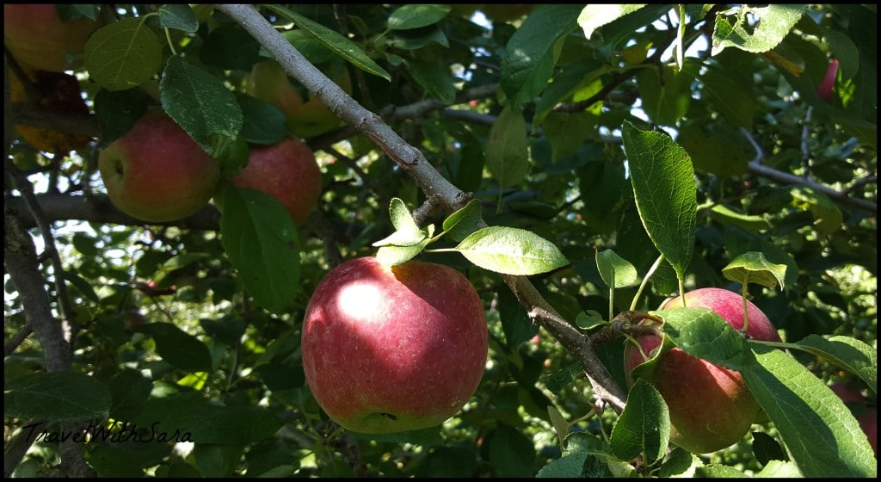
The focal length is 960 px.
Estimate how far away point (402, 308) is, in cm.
40.2
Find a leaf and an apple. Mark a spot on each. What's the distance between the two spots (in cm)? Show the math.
Leaf: at (662, 192), depth ≈ 38.3 cm
Apple: at (394, 344), depth ≈ 39.9 cm
Gap across the image ≈ 12.5 cm
Depth gap = 39.9 − 38.3 = 1.6 cm
Total distance = √(gap across the image² + depth gap²) = √(12.5² + 1.6²) = 12.6 cm
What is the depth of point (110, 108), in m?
0.548
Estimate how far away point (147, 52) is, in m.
0.505
